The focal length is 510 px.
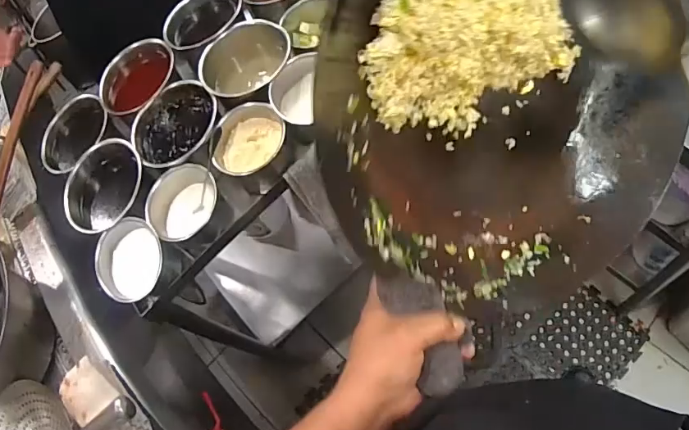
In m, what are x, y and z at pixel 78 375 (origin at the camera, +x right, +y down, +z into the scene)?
(-0.399, 0.234, 0.639)

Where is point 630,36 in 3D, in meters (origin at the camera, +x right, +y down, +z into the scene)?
(0.276, -0.176, 0.417)

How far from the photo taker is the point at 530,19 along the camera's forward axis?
0.421 m

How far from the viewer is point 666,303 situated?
1162 millimetres

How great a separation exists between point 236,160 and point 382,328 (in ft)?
1.438

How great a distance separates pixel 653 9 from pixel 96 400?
2.722 feet

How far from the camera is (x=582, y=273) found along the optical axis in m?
0.512

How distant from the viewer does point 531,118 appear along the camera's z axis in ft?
1.639

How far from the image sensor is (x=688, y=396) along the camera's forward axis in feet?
3.768

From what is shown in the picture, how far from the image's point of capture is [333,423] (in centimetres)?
35.7

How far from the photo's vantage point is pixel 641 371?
121.1 cm

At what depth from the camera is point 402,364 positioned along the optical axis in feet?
1.214

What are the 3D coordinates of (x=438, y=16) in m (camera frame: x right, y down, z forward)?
(0.071, -0.159, 0.380)

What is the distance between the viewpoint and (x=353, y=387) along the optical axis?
371 millimetres
